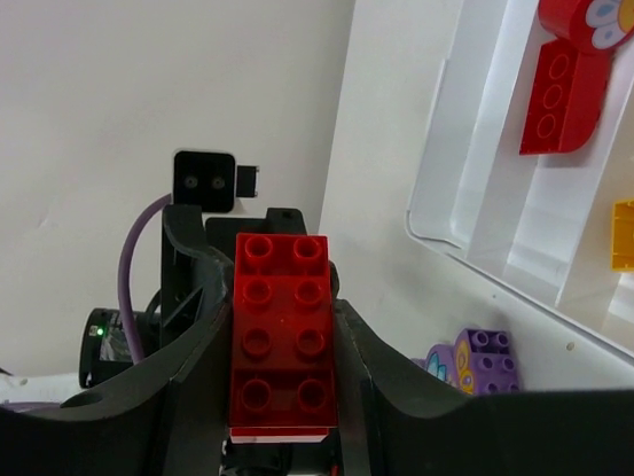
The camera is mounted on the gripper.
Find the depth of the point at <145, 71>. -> Roughly 715 millimetres from the viewpoint.
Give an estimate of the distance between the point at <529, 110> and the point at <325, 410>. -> Close to 222 millimetres.
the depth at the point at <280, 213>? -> 283 millimetres from the camera.
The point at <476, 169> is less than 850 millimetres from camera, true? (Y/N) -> Y
